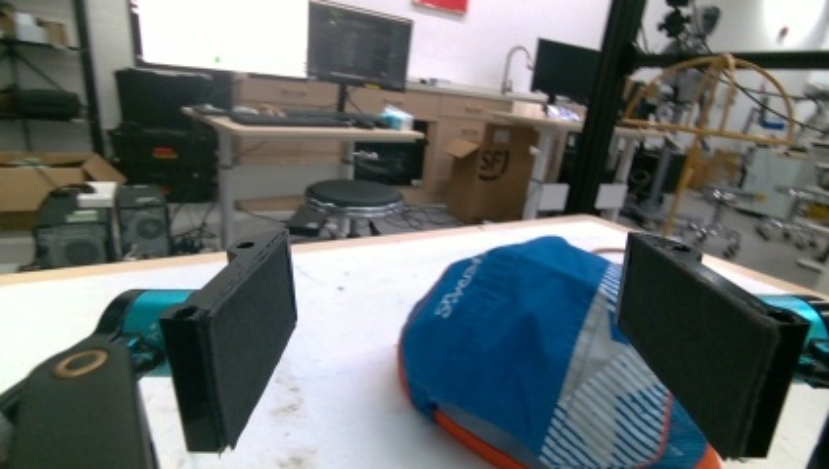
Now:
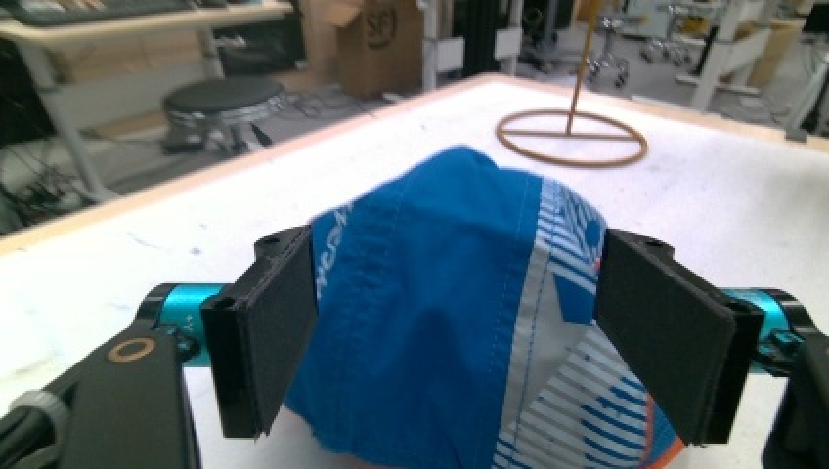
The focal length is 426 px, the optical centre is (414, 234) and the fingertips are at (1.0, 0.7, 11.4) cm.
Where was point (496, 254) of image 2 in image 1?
[572, 292]
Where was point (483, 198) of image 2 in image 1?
[570, 261]
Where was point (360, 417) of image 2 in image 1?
[468, 378]
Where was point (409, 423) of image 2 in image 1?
[500, 386]
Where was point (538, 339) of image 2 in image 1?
[593, 345]
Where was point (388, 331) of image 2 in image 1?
[498, 324]
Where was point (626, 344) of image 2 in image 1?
[652, 352]
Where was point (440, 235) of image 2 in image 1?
[540, 275]
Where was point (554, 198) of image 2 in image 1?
[616, 271]
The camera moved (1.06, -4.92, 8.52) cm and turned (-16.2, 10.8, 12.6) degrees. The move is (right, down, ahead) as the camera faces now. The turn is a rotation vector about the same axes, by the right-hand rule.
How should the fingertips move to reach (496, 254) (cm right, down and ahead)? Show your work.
Same point in image 1: (572, 292)
Lens distortion: small
Corrected for the turn = (572, 292) rotated by (16.2, -10.8, -12.6) degrees = (482, 145)
Shift in y = 145 - 254 = -109 px
Pixels from centre = 145 - 234 = -89 px
Depth = (focal length * move down - pixels from centre * move ahead) / shift = (426 * (-4.92) - (-89) * 8.52) / (-109) = (-2095.92 - (-758.28)) / (-109) = -1337.64 / (-109) = 12.3 cm
Right of the camera = (x - centre x) * depth / focal length = (496 - 414) * 12.3 / 426 = 2.4 cm
Down from the camera = (y - centre y) * depth / focal length = (254 - 234) * 12.3 / 426 = 0.6 cm
Offset = (right, down, depth) - fingertips = (2.4, 0.6, 12.3) - (1.0, 0.7, 11.4) = (1.4, -0.1, 0.9) cm
Between the fingers? maybe
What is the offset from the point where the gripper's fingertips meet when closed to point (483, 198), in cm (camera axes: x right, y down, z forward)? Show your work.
Same point in image 1: (570, 261)
Lens distortion: small
Corrected for the turn = (570, 261) rotated by (16.2, -10.8, -12.6) degrees = (476, 115)
Shift in y = 115 - 198 = -83 px
Pixels from centre = 115 - 234 = -119 px
Depth = (focal length * move down - pixels from centre * move ahead) / shift = (426 * (-4.92) - (-119) * 8.52) / (-83) = (-2095.92 - (-1013.88)) / (-83) = -1082.04 / (-83) = 13.0 cm
Right of the camera = (x - centre x) * depth / focal length = (483 - 414) * 13.0 / 426 = 2.1 cm
Down from the camera = (y - centre y) * depth / focal length = (198 - 234) * 13.0 / 426 = -1.1 cm
Offset = (right, down, depth) - fingertips = (2.1, -1.1, 13.0) - (1.0, 0.7, 11.4) = (1.1, -1.8, 1.6) cm
Between the fingers? no
